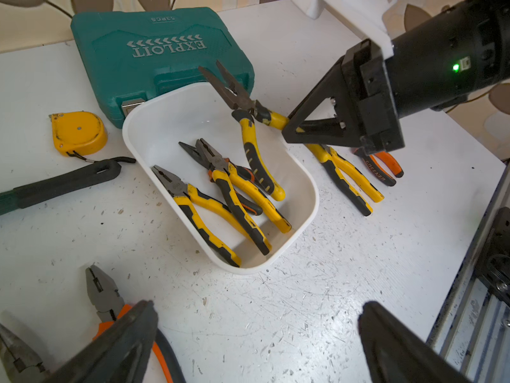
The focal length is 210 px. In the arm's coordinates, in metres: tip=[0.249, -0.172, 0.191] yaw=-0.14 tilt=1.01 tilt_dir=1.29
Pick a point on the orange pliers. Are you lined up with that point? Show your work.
Orange pliers: at (103, 294)
Where the gripper would land if it went straight down: (225, 317)
Error right in the image ≈ -0.128 m
Error up in the image ≈ 0.019 m
Image right, in the arm's axes = (cos(yaw), sin(yaw)) = (cos(-0.14), sin(-0.14)) = (0.990, -0.140)
Image up, in the arm's axes = (-sin(yaw), cos(yaw)) = (0.140, 0.990)
Move = error right · image right + error up · image up = -0.128 · (0.990, -0.140) + 0.019 · (0.140, 0.990) = (-0.124, 0.037) m
Target = tip + move = (0.249, -0.172) + (-0.124, 0.037) = (0.125, -0.135) m
Distance to move = √((-0.124)² + 0.037²) = 0.129 m
Lined up (within 0.02 m)? 0.129 ≥ 0.02, so no
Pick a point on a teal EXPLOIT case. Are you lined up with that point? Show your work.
Teal EXPLOIT case: at (143, 52)
Where the gripper would land if it went straight down: (225, 317)
Error right in the image ≈ -0.156 m
Error up in the image ≈ 0.331 m
Image right, in the arm's axes = (cos(yaw), sin(yaw)) = (cos(-0.14), sin(-0.14)) = (0.990, -0.140)
Image up, in the arm's axes = (-sin(yaw), cos(yaw)) = (0.140, 0.990)
Move = error right · image right + error up · image up = -0.156 · (0.990, -0.140) + 0.331 · (0.140, 0.990) = (-0.108, 0.350) m
Target = tip + move = (0.249, -0.172) + (-0.108, 0.350) = (0.141, 0.178) m
Distance to move = √((-0.108)² + 0.350²) = 0.366 m
Lined up (within 0.02 m)? 0.366 ≥ 0.02, so no
